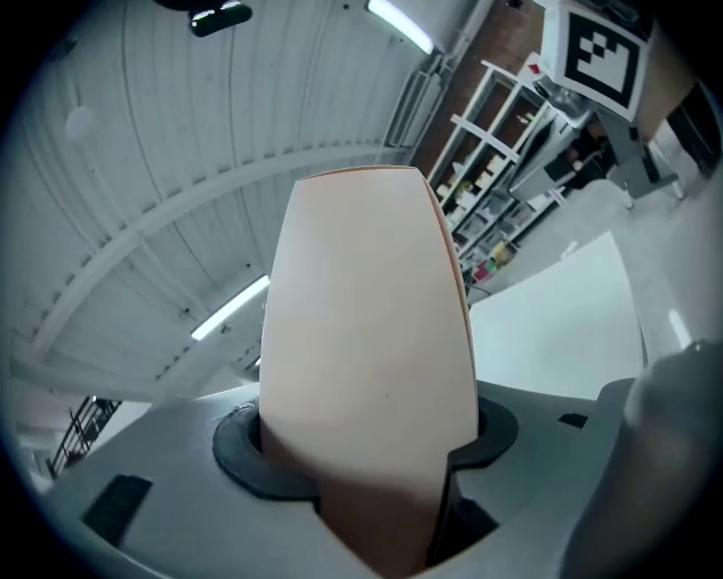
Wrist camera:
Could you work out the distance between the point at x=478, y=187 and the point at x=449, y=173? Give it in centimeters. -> They're about 63.0 cm apart.
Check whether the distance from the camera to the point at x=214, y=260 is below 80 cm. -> Nope
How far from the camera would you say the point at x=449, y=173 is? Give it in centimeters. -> It's 259.3 cm away.
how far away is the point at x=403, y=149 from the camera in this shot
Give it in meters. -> 2.756 m or so.
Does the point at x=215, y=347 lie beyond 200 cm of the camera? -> Yep
